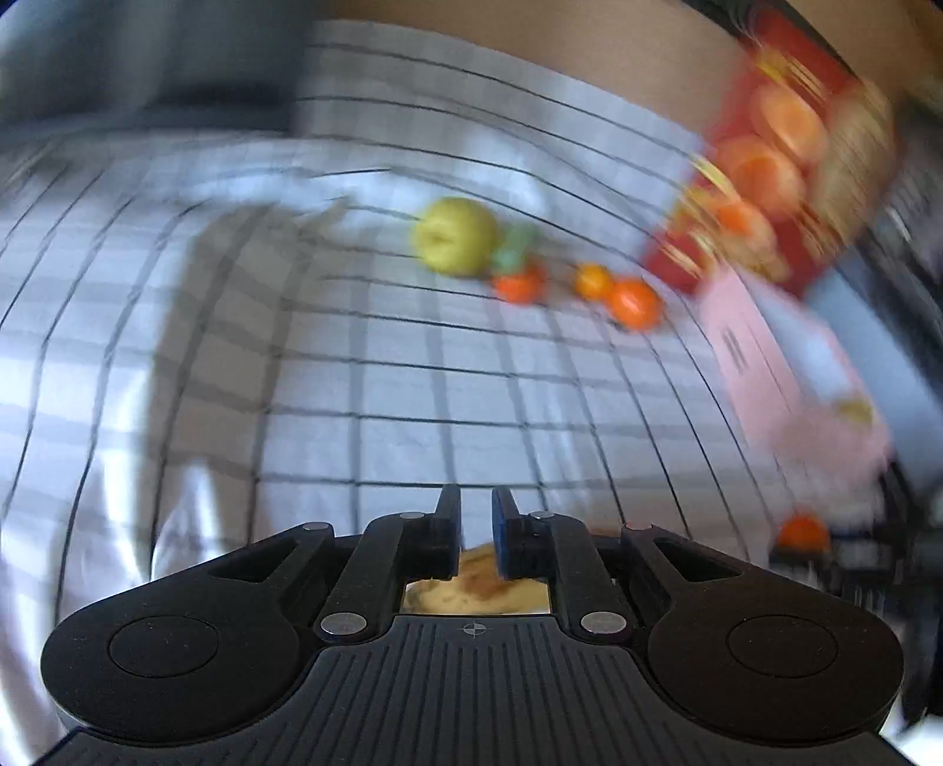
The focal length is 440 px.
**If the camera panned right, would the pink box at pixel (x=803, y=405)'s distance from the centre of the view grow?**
no

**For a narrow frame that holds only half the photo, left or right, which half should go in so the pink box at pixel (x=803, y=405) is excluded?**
left

